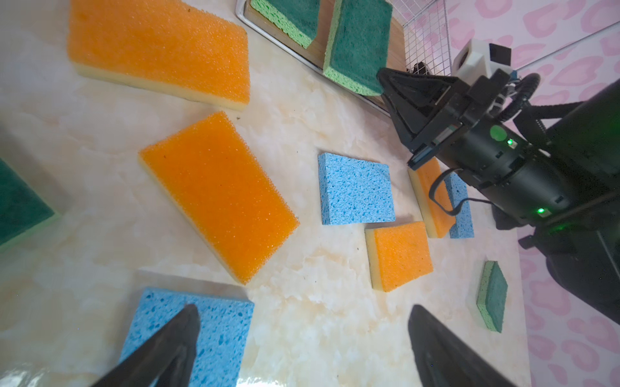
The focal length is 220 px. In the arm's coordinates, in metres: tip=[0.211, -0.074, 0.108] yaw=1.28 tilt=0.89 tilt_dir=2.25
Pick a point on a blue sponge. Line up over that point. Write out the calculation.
Blue sponge: pixel (354, 182)
Where the gripper would land: (227, 286)
Offset right in the picture ≈ 0.137 m
Offset up in the picture ≈ 0.100 m
Picture right, in the arm's axes = (cos(yaw), sin(yaw)) = (cos(1.28), sin(1.28)) = (0.287, 0.958)
Picture up, in the arm's axes = (-sin(yaw), cos(yaw)) = (-0.958, 0.287)
Move = offset right · picture right + offset up · picture up = 0.137 · (0.287, 0.958) + 0.100 · (-0.958, 0.287) = (-0.056, 0.160) m
Goal = tip + move = (0.211, -0.074) + (-0.056, 0.160) = (0.155, 0.086) m
Distance to move = √((-0.056)² + 0.160²) = 0.170 m
Lined up before the move (within 0.02 m)? 0.170 ≥ 0.02, so no
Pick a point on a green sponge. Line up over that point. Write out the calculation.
Green sponge: pixel (358, 42)
Where the gripper would land: (227, 286)
Offset right in the picture ≈ 0.103 m
Offset up in the picture ≈ 0.229 m
Picture right, in the arm's axes = (cos(yaw), sin(yaw)) = (cos(1.28), sin(1.28)) = (0.287, 0.958)
Picture up, in the arm's axes = (-sin(yaw), cos(yaw)) = (-0.958, 0.287)
Move = offset right · picture right + offset up · picture up = 0.103 · (0.287, 0.958) + 0.229 · (-0.958, 0.287) = (-0.190, 0.164) m
Goal = tip + move = (0.211, -0.074) + (-0.190, 0.164) = (0.021, 0.090) m
Distance to move = √((-0.190)² + 0.164²) = 0.251 m
Lined up before the move (within 0.02 m)? 0.251 ≥ 0.02, so no
